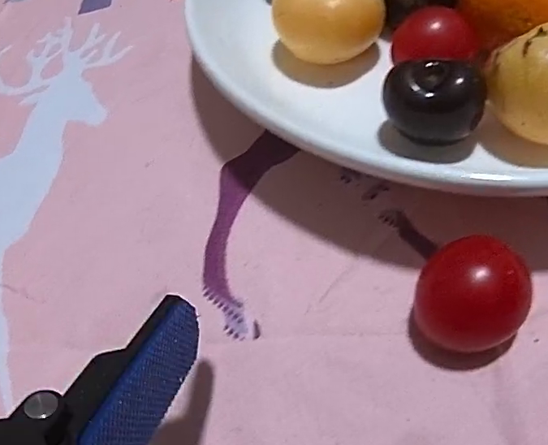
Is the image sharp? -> It is a little soft and grainy, but objects are still easy to make out.
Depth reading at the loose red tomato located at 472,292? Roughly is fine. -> 4 inches
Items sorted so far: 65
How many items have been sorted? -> 65 items
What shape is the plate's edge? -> The plate has a smooth, curved edge.
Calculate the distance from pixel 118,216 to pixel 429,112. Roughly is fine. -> 5 inches
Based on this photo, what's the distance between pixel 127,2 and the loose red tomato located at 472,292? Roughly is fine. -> 10 inches
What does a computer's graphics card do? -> It processes and produces the images shown on the screen.
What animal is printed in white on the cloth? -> A deer with antlers
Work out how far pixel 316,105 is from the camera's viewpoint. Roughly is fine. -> 7 inches
